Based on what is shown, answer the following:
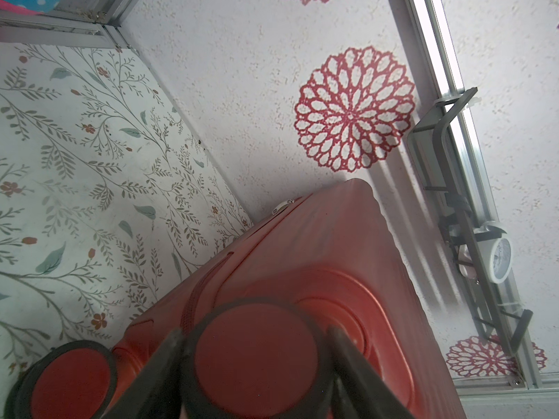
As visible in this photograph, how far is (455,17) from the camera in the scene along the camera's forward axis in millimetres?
347

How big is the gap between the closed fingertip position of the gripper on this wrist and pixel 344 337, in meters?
0.032

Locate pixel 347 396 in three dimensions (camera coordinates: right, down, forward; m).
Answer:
(0.021, 0.055, 0.076)

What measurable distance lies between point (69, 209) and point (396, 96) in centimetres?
47.9

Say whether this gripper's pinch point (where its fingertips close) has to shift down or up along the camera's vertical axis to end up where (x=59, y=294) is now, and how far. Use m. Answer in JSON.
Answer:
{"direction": "down", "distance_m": 0.021}

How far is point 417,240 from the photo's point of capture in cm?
52.8

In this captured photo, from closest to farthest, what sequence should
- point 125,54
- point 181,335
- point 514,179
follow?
point 181,335, point 125,54, point 514,179

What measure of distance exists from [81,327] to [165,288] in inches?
3.62

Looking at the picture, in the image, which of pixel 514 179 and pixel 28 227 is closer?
pixel 28 227

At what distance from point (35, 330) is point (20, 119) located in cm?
19.1

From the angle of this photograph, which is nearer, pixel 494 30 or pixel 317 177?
pixel 494 30

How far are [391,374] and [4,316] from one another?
27.3 centimetres

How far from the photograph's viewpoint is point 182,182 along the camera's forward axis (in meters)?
0.381

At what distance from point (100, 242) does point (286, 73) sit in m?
0.369

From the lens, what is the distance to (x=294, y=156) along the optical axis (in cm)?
48.9

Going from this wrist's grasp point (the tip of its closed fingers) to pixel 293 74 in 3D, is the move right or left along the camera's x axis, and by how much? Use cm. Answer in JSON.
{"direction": "right", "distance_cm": 3.1}

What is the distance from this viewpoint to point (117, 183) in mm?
280

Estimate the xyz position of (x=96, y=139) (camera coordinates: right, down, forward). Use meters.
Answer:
(-0.230, -0.082, 0.277)

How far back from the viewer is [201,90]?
0.454 metres

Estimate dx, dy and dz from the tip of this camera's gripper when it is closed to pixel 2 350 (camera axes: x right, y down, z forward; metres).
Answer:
(-0.194, 0.047, 0.060)

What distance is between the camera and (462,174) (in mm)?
398

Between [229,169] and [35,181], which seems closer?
[35,181]

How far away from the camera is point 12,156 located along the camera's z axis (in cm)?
19.8

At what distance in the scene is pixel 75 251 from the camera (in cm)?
21.6

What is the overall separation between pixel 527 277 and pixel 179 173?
71.2cm

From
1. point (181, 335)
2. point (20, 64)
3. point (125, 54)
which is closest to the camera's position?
point (181, 335)

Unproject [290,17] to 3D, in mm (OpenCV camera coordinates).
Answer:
(15, -283, 369)
